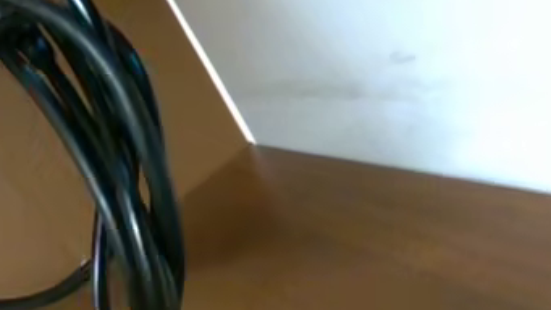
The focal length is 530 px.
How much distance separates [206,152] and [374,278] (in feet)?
1.897

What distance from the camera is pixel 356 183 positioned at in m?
0.792

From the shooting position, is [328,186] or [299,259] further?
[328,186]

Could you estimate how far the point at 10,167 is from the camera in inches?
34.80

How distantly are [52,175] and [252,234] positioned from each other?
15.85 inches

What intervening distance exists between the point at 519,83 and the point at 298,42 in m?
0.337

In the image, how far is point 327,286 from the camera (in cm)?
61.8

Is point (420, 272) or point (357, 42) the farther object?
point (357, 42)

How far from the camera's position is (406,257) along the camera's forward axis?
1.970 ft

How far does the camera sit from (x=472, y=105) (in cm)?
59.9

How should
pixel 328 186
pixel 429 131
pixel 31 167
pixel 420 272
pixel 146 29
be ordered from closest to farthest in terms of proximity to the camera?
pixel 420 272
pixel 429 131
pixel 328 186
pixel 31 167
pixel 146 29

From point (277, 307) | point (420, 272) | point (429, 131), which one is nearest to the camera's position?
point (420, 272)

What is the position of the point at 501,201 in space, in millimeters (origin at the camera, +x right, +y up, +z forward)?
(253, -52, 611)

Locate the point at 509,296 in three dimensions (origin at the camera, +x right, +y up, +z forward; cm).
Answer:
(21.2, -12.9, 49.3)

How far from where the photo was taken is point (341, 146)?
862mm

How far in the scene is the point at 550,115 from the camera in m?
0.531

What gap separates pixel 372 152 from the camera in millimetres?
805

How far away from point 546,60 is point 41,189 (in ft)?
2.641

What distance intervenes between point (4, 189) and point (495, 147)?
774 mm

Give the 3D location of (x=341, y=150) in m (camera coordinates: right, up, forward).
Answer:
(0.106, 0.006, 0.873)

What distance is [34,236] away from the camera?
921mm

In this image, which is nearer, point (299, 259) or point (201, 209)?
point (299, 259)

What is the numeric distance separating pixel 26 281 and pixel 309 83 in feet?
2.034
